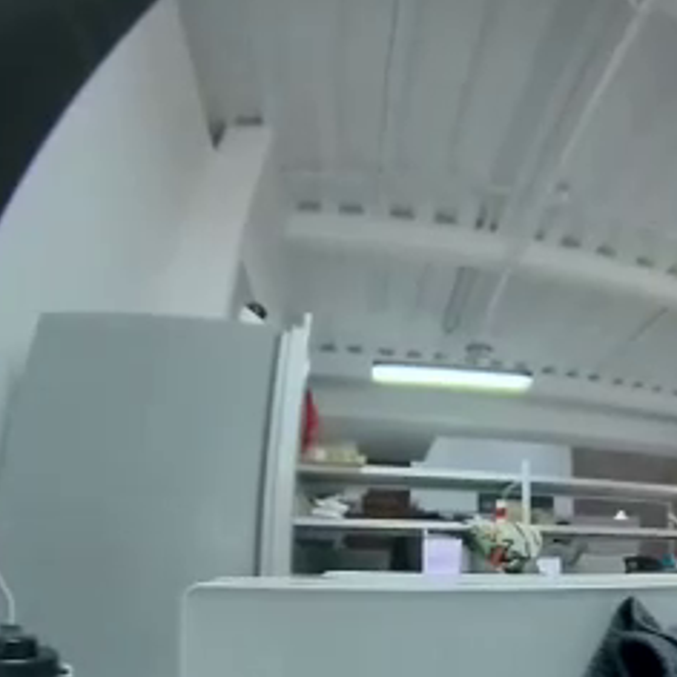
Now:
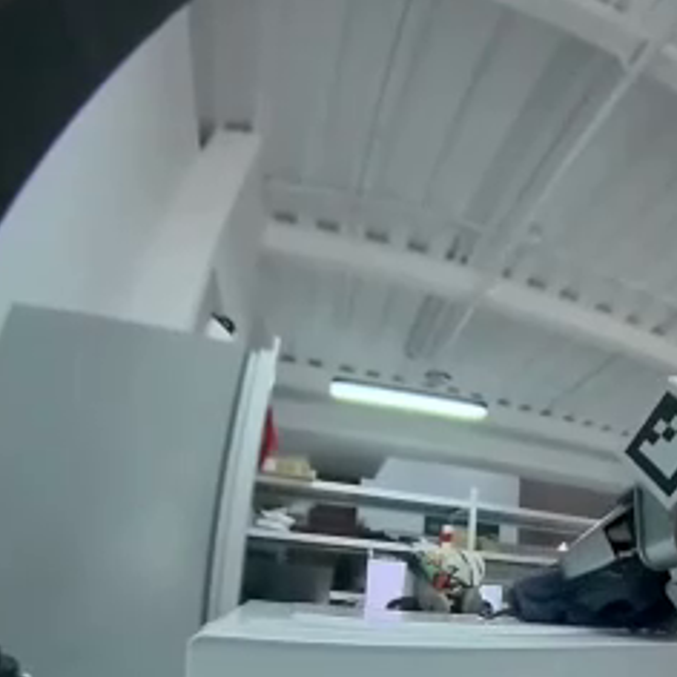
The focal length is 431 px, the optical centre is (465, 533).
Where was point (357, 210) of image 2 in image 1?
[379, 189]
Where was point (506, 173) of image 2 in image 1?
[526, 132]
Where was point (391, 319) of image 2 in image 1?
[426, 296]
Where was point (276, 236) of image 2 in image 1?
[301, 224]
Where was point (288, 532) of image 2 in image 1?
[342, 518]
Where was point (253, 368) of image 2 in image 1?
[286, 348]
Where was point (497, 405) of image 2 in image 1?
[542, 374]
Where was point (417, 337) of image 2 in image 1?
[454, 311]
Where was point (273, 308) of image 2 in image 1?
[308, 297]
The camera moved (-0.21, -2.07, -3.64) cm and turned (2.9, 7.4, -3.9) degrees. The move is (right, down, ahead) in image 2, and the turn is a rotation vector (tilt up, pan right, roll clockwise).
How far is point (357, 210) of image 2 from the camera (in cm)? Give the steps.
In image 1: (379, 189)
Lens distortion: too large to triangulate
Estimated depth ≈ 190.2 cm
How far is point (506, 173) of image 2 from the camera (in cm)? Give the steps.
In image 1: (526, 132)
Lens distortion: too large to triangulate
Estimated depth ≈ 167.1 cm
